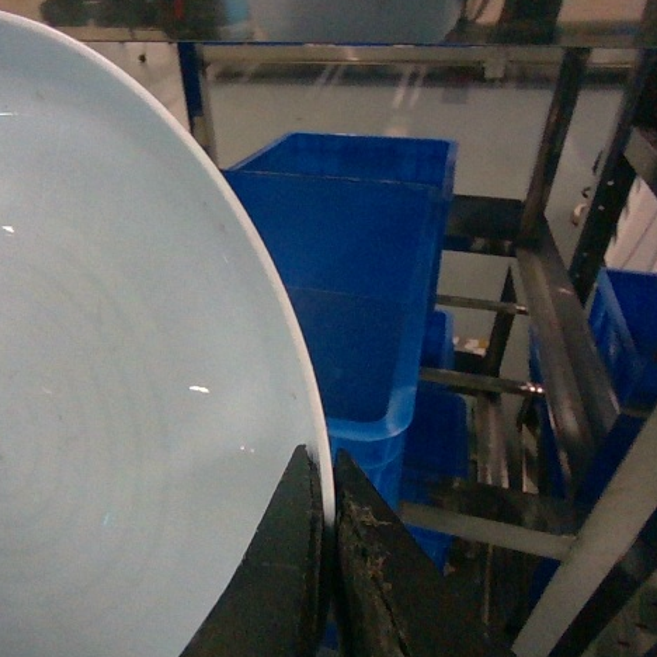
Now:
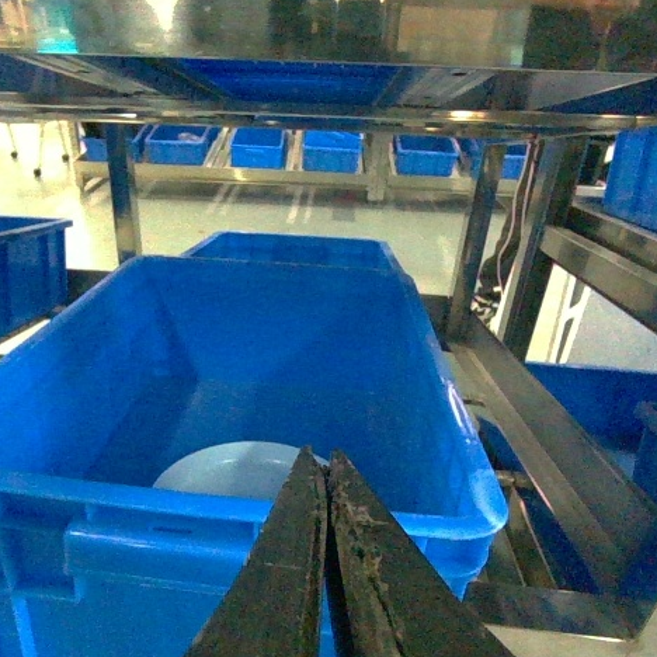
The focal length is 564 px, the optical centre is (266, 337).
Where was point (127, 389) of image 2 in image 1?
hidden
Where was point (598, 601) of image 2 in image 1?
[559, 504]
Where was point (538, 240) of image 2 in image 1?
[622, 142]
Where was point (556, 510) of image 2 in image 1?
[556, 418]
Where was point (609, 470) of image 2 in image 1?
[606, 389]
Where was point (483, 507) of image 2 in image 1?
[388, 417]
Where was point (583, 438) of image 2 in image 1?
[596, 357]
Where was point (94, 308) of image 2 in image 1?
hidden
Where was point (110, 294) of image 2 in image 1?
hidden
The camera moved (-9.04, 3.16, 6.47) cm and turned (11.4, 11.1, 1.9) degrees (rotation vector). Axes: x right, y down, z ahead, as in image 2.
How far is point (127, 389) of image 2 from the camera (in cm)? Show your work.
Match in image 1: hidden, so can't triangulate
Estimated depth ≈ 63.9 cm
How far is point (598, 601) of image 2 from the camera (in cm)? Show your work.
Match in image 1: (559, 504)
Lens distortion: small
With the camera's turn undone = (559, 504) rotated by (-11.4, -11.1, -1.9) degrees = (455, 608)
Parallax in x = 455 - 598 = -143 px
Pixels from centre = 455 - 266 = 189 px
Depth = (focal length × move right - pixels from centre × move ahead) / parallax = (564 × (-9.04) - 189 × 6.47) / (-143) = (-5098.56 - 1222.83) / (-143) = -6321.39 / (-143) = 44.2 cm
